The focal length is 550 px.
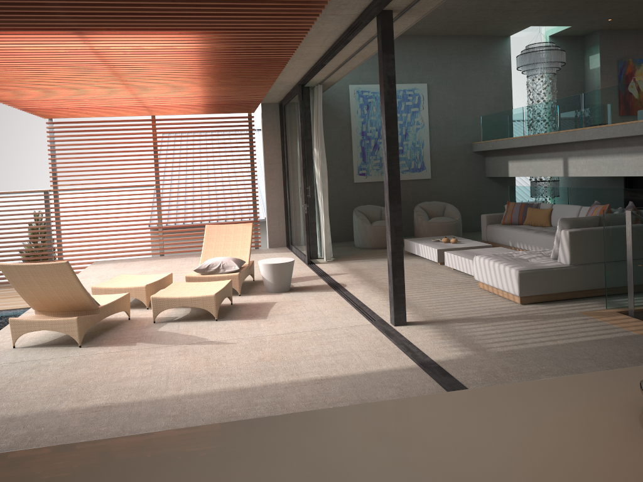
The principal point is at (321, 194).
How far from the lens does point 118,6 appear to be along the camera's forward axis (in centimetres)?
402

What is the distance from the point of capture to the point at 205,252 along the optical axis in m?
7.79

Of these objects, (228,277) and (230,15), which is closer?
(230,15)

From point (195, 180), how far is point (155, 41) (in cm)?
1119

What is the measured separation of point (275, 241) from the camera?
37.5ft

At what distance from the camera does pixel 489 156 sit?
12110 mm

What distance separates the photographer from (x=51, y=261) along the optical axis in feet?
34.9

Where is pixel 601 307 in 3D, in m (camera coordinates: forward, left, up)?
(5.54, -2.80, -1.13)

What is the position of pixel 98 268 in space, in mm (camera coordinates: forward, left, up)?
(9877, 3973, -1315)

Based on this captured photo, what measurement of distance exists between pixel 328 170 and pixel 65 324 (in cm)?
717

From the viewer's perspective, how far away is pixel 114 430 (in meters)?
3.38

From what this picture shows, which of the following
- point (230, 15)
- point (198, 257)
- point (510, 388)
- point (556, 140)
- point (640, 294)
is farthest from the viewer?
point (198, 257)

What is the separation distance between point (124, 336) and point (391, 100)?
3433 millimetres

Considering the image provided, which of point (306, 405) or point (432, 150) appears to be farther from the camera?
point (432, 150)

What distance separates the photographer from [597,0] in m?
9.89

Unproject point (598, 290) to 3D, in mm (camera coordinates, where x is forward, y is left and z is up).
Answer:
(5944, -2969, -1027)

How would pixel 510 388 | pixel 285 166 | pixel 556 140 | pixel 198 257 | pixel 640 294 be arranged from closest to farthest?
pixel 510 388 < pixel 640 294 < pixel 556 140 < pixel 198 257 < pixel 285 166

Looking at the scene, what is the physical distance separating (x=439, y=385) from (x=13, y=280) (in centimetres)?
396

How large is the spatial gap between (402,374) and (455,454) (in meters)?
3.04

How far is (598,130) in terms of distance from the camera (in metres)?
8.26

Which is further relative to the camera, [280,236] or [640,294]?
[280,236]

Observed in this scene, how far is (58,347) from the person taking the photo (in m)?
5.17

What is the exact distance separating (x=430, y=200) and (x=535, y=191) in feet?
7.05
